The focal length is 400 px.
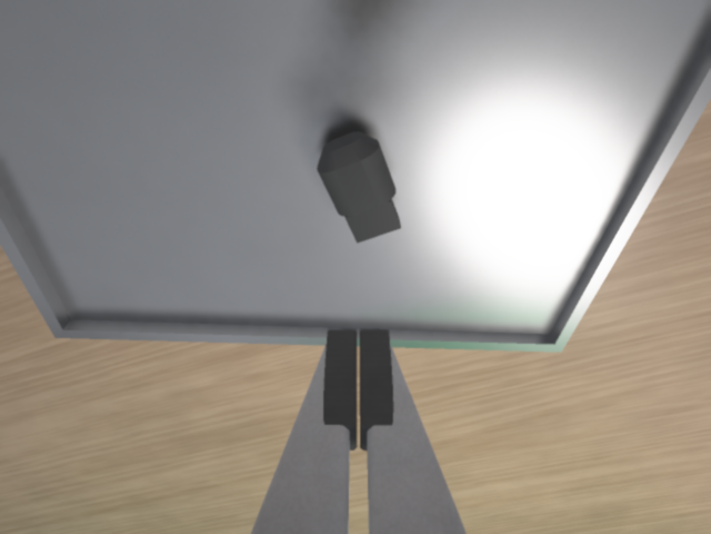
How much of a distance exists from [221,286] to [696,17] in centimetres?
22.7

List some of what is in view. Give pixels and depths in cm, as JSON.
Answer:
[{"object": "plug", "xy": [360, 185], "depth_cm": 15.7}, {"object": "tray", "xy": [237, 121], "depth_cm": 15.9}]

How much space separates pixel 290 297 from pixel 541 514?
1.287ft

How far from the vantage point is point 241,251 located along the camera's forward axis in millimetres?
199

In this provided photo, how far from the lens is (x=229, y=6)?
0.135m

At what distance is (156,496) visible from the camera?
0.374 m

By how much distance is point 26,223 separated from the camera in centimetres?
18.6

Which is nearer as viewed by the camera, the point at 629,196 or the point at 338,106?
the point at 338,106

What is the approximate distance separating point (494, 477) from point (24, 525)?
474mm

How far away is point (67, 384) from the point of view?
266 mm

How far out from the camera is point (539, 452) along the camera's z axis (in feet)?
1.106

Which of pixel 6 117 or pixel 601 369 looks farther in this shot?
pixel 601 369

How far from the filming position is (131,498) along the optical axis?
1.233 ft

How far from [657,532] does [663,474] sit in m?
0.159

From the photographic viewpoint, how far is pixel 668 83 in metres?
0.154

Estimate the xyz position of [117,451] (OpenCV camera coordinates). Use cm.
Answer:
(-19.2, 14.8, 32.1)

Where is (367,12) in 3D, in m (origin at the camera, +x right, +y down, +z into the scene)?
(0.004, -0.088, 0.137)

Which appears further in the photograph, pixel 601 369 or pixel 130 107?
pixel 601 369
